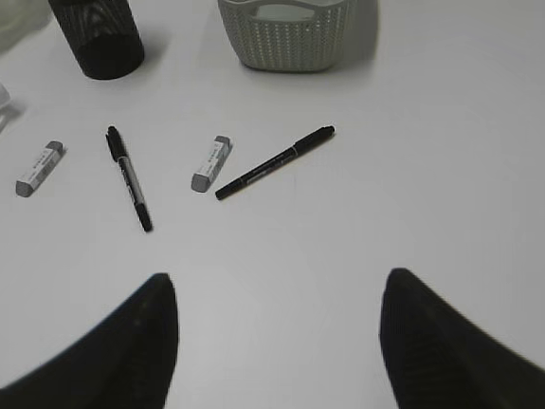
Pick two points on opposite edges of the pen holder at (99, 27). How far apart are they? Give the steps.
Physical size ~ 7.5 cm
Opposite edges: (69, 45), (132, 19)
Apparent size = sqrt((132 - 69)**2 + (45 - 19)**2) = 68 px
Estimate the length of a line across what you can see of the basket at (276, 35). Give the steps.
Physical size ~ 12.4 cm
Opposite edges: (228, 36), (345, 36)
Apparent size = 345 - 228 = 117 px
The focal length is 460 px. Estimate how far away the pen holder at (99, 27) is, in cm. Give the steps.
Distance from the camera = focal length * physical size / apparent size = 460 * 7.5 / 68 = 50.7 cm
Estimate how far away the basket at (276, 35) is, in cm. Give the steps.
Distance from the camera = focal length * physical size / apparent size = 460 * 12.4 / 117 = 48.8 cm
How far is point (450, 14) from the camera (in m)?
0.57
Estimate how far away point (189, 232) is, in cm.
41.2
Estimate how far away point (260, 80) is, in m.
0.52
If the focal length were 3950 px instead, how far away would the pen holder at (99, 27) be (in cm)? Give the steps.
Distance from the camera = focal length * physical size / apparent size = 3950 * 7.5 / 68 = 435.7 cm
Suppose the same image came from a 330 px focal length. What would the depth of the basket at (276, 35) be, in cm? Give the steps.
Distance from the camera = focal length * physical size / apparent size = 330 * 12.4 / 117 = 35.0 cm
